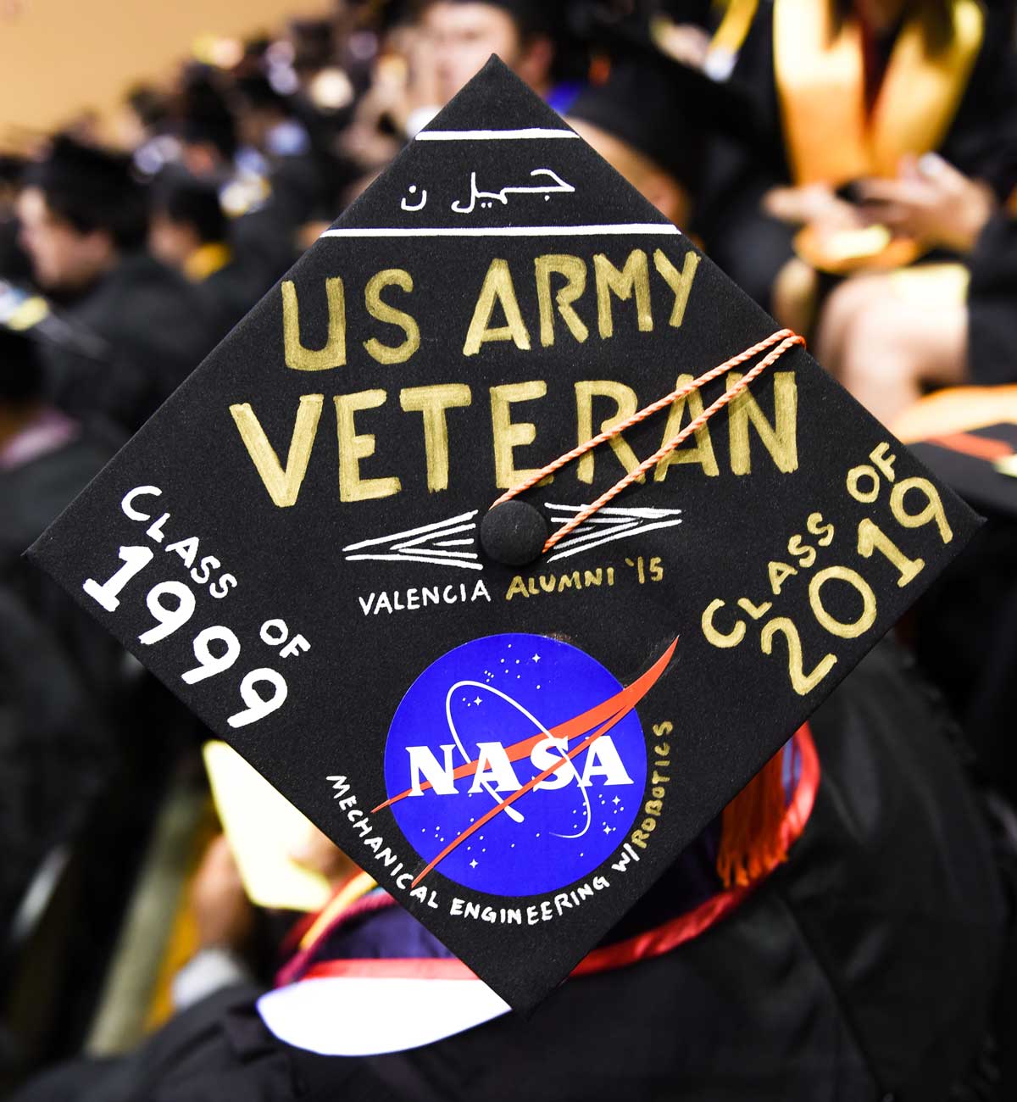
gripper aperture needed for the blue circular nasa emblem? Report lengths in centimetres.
9.3cm
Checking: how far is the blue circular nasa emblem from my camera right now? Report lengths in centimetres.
55.6cm
